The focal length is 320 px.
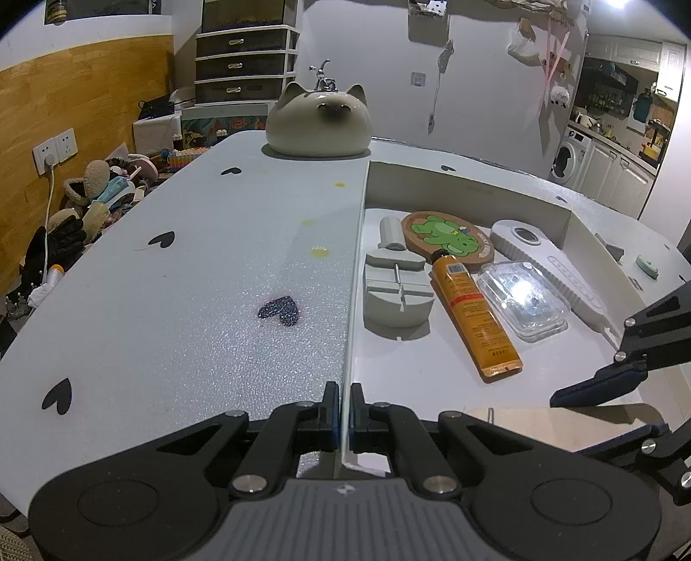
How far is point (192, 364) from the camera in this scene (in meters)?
0.18

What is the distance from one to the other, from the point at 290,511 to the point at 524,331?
231 mm

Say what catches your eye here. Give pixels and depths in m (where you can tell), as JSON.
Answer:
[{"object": "white box", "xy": [475, 186], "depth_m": 0.328}, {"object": "cat-shaped ceramic pot", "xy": [318, 125], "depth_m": 0.420}, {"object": "orange tube", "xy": [475, 319], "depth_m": 0.213}, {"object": "clear plastic case", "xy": [523, 298]}, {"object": "round frog coaster", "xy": [449, 237], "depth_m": 0.296}, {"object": "grey slotted tool block", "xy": [397, 294], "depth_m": 0.212}]

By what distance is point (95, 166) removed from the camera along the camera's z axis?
599mm

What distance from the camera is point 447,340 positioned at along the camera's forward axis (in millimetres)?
214

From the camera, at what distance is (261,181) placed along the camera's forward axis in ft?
1.25

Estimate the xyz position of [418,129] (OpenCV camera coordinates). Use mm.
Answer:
(291, -737, 1108)

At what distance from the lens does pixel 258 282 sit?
240 mm

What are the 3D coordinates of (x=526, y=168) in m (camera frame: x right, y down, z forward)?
(0.789, -0.637, 1.132)

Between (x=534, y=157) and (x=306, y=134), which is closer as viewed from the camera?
(x=306, y=134)

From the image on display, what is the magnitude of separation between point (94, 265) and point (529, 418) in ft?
1.20

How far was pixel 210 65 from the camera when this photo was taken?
783mm

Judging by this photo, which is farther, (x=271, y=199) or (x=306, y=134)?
(x=306, y=134)

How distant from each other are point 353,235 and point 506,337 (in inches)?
6.60

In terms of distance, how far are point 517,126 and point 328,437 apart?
1422 millimetres

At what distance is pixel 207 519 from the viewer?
46 millimetres

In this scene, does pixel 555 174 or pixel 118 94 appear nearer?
pixel 118 94

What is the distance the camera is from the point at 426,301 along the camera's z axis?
0.21 meters
